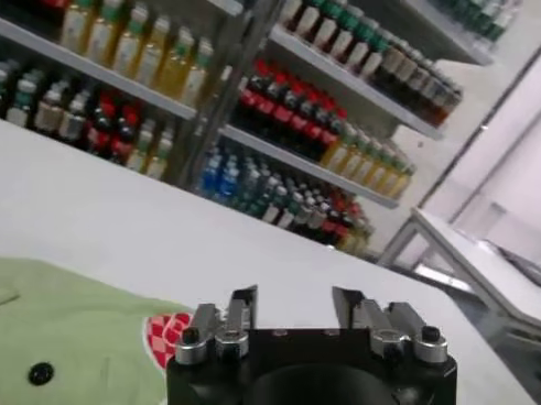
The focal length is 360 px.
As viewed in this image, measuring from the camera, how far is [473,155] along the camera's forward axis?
2425 millimetres

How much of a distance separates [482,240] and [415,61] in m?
0.79

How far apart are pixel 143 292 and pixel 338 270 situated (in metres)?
0.36

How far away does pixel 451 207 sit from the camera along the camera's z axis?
262.2 cm

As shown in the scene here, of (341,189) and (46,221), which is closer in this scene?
(46,221)

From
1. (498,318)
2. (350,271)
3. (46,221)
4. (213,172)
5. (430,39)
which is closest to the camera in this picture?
(46,221)

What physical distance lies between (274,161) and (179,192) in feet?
3.53

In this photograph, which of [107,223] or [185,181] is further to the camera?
[185,181]

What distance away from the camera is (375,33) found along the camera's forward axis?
4.230 ft

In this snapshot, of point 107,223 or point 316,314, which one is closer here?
point 107,223

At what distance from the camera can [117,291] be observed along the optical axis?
0.35 m

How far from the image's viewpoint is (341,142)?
1.43 metres

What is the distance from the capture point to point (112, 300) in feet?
1.11

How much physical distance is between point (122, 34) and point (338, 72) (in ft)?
2.31

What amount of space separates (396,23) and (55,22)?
1.28 meters

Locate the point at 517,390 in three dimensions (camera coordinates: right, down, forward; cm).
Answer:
(43.5, 33.0, 62.1)

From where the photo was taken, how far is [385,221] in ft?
7.53

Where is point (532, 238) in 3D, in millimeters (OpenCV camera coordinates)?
(2149, 294, 2910)

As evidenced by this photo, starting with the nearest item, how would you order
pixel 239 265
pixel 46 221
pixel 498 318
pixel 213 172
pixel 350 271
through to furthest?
1. pixel 46 221
2. pixel 239 265
3. pixel 350 271
4. pixel 498 318
5. pixel 213 172

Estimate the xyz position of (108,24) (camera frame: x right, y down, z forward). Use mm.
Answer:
(-465, -510, 1052)

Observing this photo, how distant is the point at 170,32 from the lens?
115.6cm

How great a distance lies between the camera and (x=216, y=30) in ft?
4.46

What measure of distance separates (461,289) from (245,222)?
2954mm
